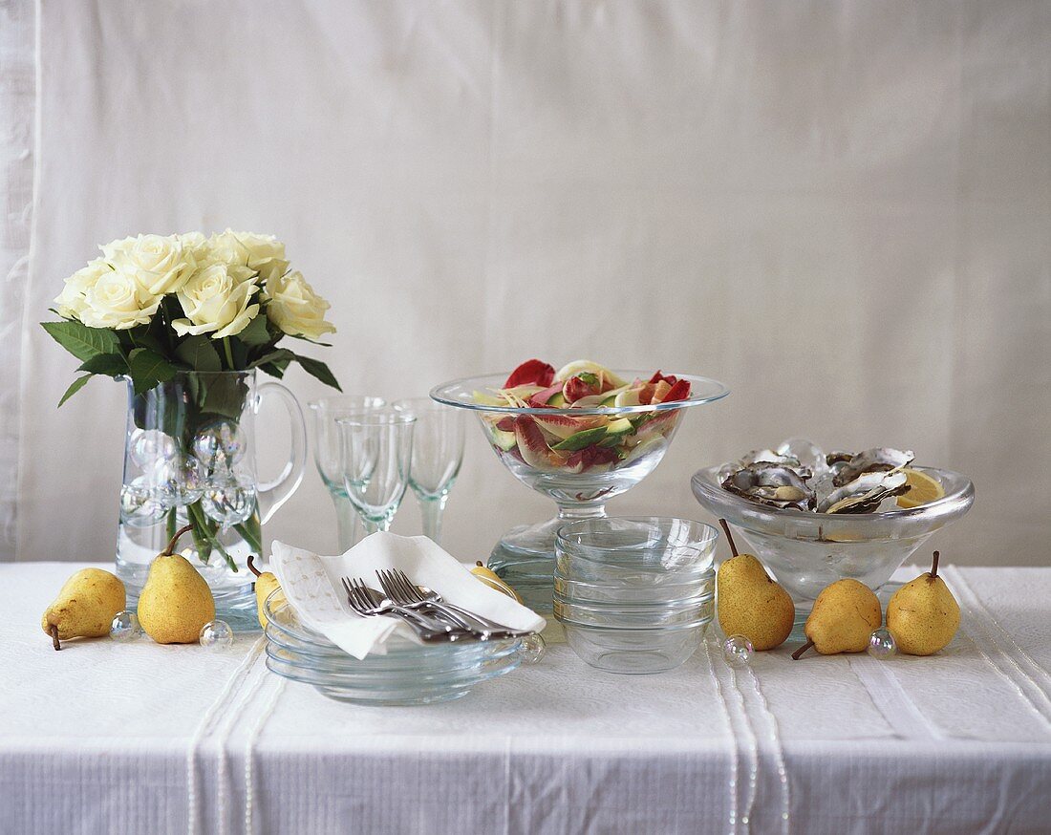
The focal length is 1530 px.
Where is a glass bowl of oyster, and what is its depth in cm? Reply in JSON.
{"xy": [831, 510], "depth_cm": 122.8}
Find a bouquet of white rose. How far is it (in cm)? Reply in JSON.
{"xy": [190, 374], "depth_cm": 128.0}
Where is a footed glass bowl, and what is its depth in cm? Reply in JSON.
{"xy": [569, 464], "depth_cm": 128.9}
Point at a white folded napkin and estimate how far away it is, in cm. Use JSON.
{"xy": [364, 566], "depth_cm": 125.0}
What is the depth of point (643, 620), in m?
1.182
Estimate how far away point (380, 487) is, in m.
1.330
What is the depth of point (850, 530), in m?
1.225
